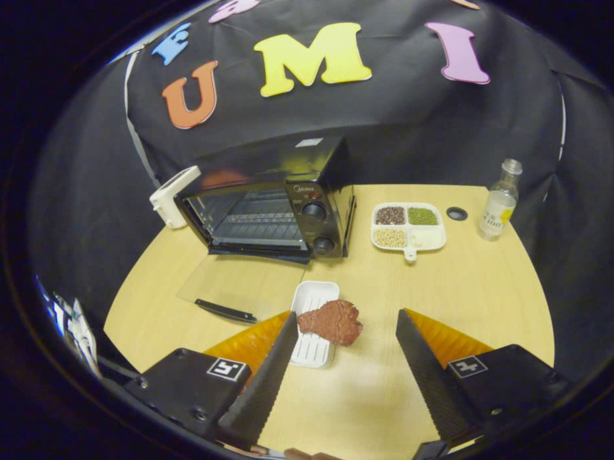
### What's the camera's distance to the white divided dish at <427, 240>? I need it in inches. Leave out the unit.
13.9

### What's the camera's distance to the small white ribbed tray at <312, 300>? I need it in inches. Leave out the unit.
12.5

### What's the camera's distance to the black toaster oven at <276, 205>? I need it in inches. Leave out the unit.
20.2

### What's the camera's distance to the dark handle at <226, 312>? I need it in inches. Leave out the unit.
12.1

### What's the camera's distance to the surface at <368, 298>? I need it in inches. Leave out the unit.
12.3

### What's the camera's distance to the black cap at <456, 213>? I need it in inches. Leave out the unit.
15.3

